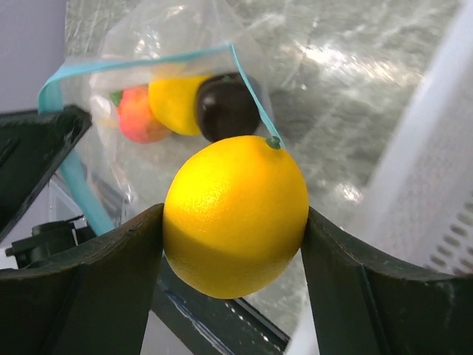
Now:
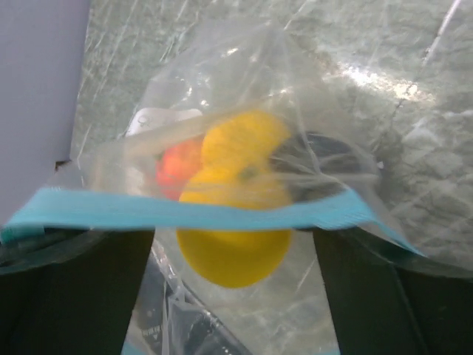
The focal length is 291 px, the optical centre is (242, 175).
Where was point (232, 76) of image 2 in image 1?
[186, 37]
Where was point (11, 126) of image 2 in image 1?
hidden
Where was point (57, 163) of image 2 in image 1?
hidden
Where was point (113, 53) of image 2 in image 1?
[89, 38]
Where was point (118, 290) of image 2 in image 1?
on the gripper
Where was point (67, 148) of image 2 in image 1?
hidden
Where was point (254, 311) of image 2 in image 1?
hidden
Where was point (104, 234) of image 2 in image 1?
on the gripper
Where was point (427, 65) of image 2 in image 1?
out of view
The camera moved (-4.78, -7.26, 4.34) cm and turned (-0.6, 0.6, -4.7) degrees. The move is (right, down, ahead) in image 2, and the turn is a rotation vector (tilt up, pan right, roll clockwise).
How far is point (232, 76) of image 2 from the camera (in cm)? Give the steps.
Match in image 1: (186, 37)
Lens distortion: small
Corrected for the turn = (186, 37) rotated by (0.6, -0.6, 4.7) degrees = (194, 29)
Parallax in y = 29 - 76 = -47 px
Pixels from centre = 29 - 175 = -146 px
Depth = (focal length * move down - pixels from centre * move ahead) / parallax = (291 * (-7.26) - (-146) * 4.34) / (-47) = (-2112.66 - (-633.64)) / (-47) = -1479.02 / (-47) = 31.5 cm
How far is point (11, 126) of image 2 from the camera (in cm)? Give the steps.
Match in image 1: hidden, so can't triangulate
Depth ~ 50.0 cm
